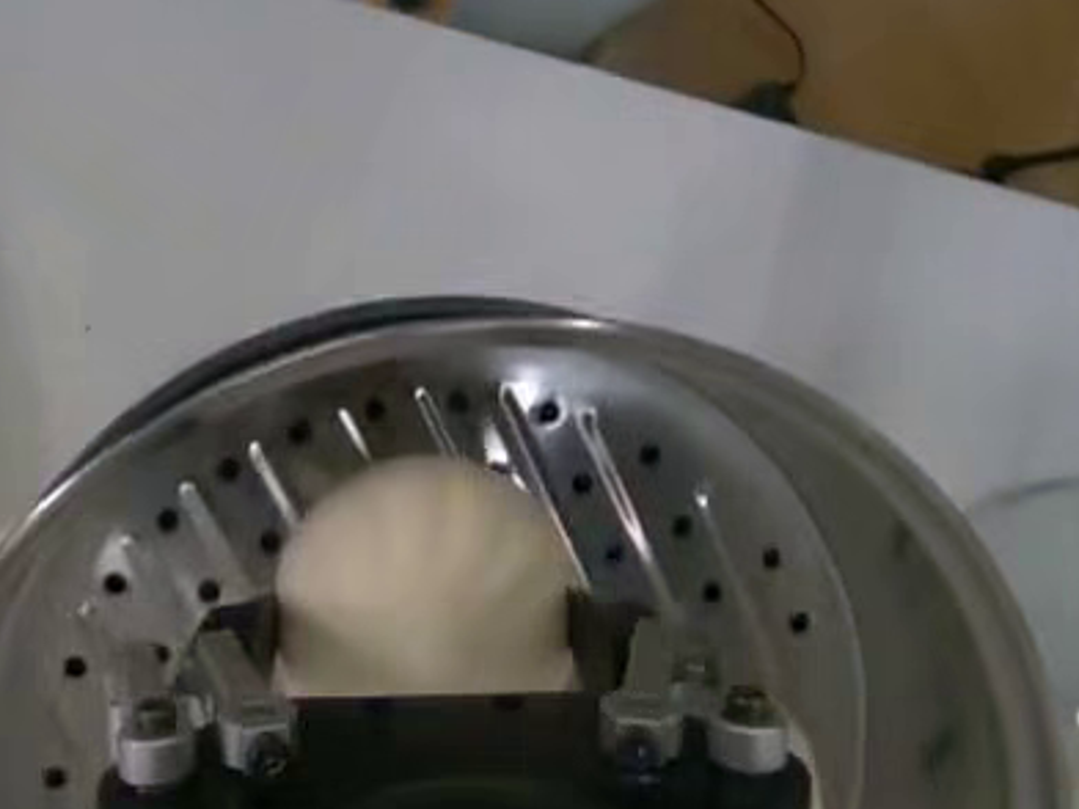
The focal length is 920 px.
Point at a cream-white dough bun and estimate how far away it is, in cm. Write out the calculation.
Pixel: (425, 573)
Opposite edges: (276, 575), (573, 575)
Size in pixels = 573 - 276 = 297 px
Actual size ~ 7.4 cm
Distance from the camera = focal length * actual size / size in pixels = 920 * 7.4 / 297 = 22.9 cm
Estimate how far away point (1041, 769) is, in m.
0.228
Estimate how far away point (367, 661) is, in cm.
21.1
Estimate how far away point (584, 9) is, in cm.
93.5
